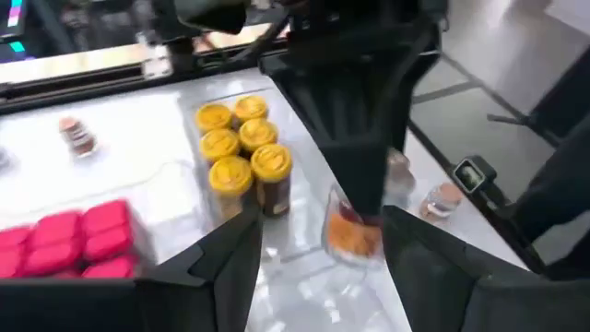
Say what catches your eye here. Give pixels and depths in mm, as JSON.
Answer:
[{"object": "held jar", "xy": [353, 226], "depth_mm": 159}]

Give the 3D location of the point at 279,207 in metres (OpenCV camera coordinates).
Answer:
(-0.023, 0.052, 0.409)

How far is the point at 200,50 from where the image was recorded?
0.697m

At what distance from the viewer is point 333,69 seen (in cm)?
12.2

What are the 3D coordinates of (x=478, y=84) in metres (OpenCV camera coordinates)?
(1.346, -0.623, 2.188)

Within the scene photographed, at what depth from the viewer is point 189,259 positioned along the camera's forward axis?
2.54 inches

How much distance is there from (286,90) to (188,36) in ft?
1.772

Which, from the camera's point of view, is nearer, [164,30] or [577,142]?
[164,30]

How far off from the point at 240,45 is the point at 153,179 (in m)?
0.392

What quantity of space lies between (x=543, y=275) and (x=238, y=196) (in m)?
0.423

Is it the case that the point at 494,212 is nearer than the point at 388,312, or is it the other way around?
the point at 388,312

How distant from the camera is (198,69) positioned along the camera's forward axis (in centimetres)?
63.6

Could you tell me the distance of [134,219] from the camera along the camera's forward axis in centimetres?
35.7

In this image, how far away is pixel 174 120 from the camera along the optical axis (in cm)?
56.1

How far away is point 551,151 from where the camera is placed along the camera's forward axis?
179.3 cm

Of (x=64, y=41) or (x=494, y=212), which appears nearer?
(x=494, y=212)

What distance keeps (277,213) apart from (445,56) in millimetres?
2521

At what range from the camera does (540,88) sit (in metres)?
2.175
